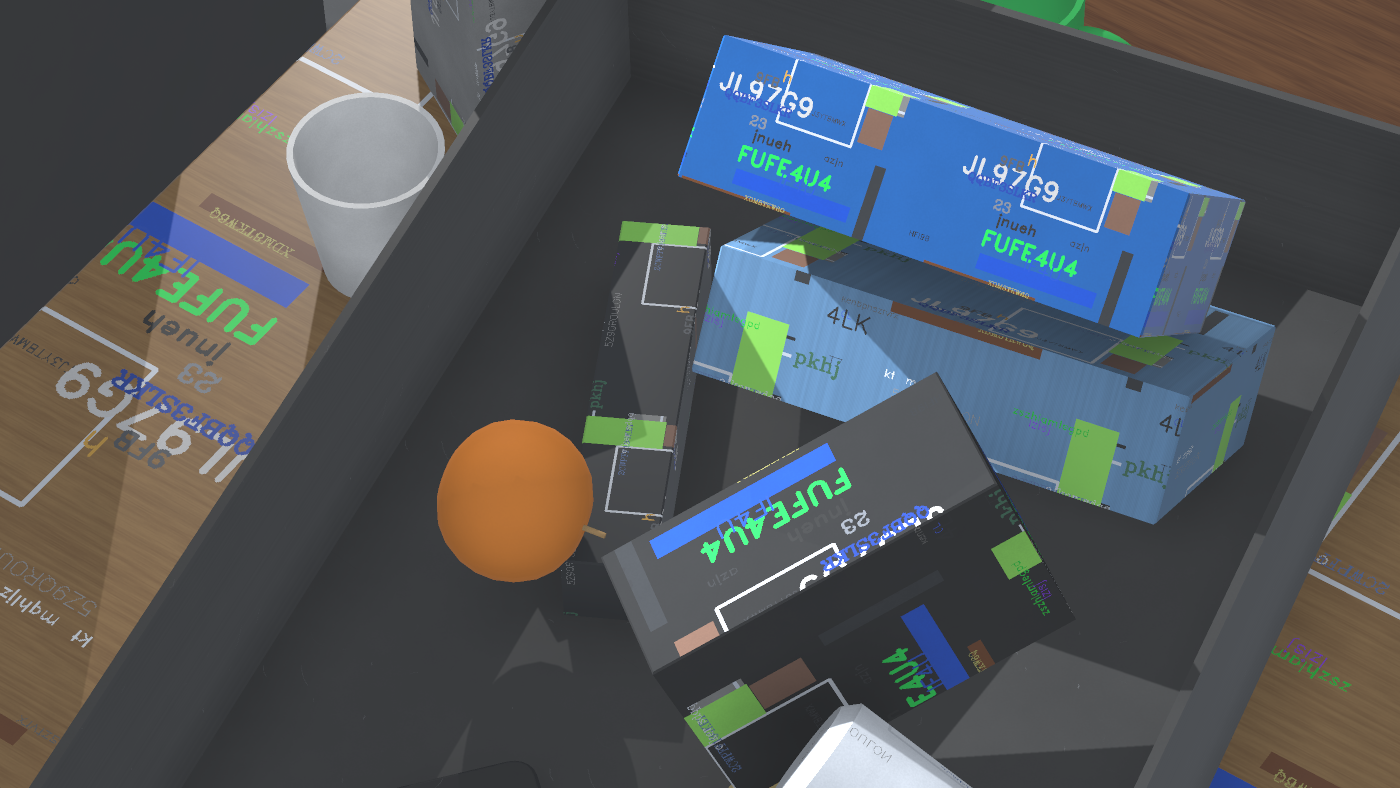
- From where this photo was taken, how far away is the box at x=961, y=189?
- Around 187 centimeters.
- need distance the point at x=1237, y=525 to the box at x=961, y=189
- Around 26 centimeters.
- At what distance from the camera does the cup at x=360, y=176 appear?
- Around 215 centimeters.
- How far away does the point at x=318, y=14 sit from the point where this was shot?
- Around 264 centimeters.
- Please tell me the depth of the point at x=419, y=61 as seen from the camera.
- Around 222 centimeters.
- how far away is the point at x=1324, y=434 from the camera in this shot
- Around 195 centimeters.
